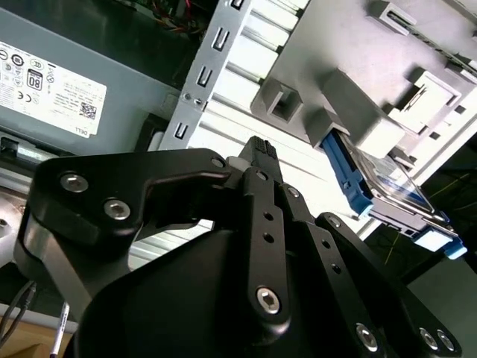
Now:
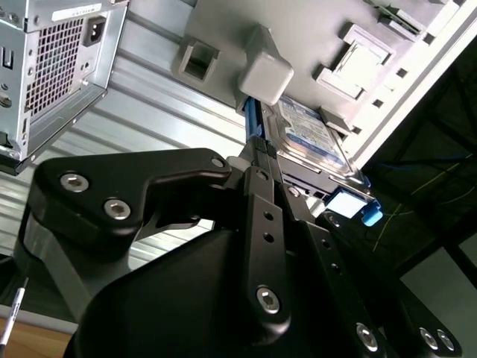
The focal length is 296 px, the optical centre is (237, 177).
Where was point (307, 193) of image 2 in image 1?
[399, 230]
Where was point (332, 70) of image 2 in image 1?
[400, 109]
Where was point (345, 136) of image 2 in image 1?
[410, 168]
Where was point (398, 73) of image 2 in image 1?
[456, 109]
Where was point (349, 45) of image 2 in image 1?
[418, 88]
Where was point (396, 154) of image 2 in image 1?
hidden
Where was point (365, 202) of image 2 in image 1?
[451, 239]
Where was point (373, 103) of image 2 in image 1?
[430, 135]
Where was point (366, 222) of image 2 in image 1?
[450, 256]
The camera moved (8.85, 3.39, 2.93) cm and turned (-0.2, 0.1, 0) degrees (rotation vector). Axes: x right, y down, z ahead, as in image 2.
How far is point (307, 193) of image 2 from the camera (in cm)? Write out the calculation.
In image 1: (399, 230)
Lens distortion: small
Without the rotation = (399, 230) rotated by (0.2, -0.1, 0) degrees = (398, 229)
Disparity in x = 398 - 307 = 91 px
Pixels from centre = 398 - 237 = 161 px
Depth = (focal length * move right - pixels from centre * move ahead) / disparity = (296 * 8.85 - 161 * 2.93) / 91 = (2619.6 - 471.73) / 91 = 2147.87 / 91 = 23.6 cm
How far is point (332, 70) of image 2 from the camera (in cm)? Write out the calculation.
In image 1: (400, 109)
Lens distortion: small
Without the rotation = (400, 109) rotated by (0.2, -0.1, 0) degrees = (399, 108)
Disparity in x = 399 - 332 = 67 px
Pixels from centre = 399 - 237 = 162 px
Depth = (focal length * move right - pixels from centre * move ahead) / disparity = (296 * 8.85 - 162 * 2.93) / 67 = (2619.6 - 474.66) / 67 = 2144.94 / 67 = 32.0 cm
